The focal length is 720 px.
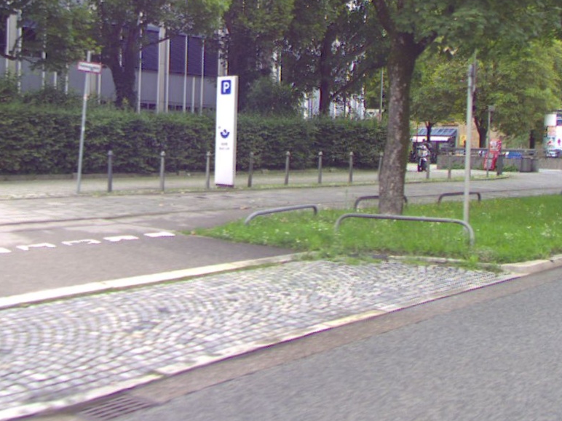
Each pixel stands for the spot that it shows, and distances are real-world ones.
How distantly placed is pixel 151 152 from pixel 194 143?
205 centimetres

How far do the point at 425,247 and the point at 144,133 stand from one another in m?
13.5

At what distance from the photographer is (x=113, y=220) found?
36.4 ft

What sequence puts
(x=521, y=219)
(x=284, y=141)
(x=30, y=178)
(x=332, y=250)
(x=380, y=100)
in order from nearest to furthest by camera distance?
1. (x=332, y=250)
2. (x=521, y=219)
3. (x=30, y=178)
4. (x=284, y=141)
5. (x=380, y=100)

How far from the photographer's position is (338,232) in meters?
10.7

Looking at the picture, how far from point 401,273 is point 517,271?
5.69ft

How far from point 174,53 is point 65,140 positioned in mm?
15999

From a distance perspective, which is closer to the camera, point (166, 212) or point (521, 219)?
point (166, 212)

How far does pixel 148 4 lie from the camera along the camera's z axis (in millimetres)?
23270

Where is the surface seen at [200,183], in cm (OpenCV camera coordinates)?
(-209, -66, 1895)

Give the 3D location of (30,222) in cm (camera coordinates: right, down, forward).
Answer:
(-369, 20, 1032)

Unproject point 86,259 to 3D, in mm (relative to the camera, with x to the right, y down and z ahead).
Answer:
(-2290, 572, 8373)

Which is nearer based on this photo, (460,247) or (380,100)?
(460,247)

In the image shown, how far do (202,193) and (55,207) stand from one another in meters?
4.45

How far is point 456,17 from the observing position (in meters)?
11.7

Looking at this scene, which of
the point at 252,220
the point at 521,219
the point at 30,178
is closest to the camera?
the point at 252,220

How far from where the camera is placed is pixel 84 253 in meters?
8.57

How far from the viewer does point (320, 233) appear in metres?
10.7

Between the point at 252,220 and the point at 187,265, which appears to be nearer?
the point at 187,265

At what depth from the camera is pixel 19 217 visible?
10660 millimetres

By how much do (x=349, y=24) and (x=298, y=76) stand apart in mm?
3902

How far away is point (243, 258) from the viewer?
926 centimetres

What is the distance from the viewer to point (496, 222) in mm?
13377
